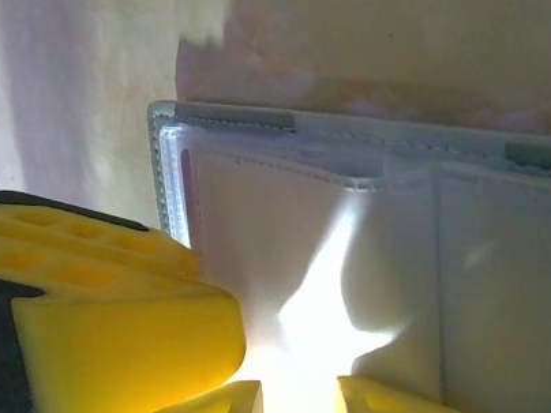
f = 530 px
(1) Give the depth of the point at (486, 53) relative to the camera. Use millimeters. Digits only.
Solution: 67
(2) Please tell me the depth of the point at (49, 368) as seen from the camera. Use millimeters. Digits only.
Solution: 79
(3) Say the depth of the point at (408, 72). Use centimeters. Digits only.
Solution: 7.7
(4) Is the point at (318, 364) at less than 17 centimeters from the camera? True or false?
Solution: true
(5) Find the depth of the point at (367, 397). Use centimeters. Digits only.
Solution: 8.1
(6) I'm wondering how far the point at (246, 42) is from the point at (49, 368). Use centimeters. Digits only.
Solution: 7.0
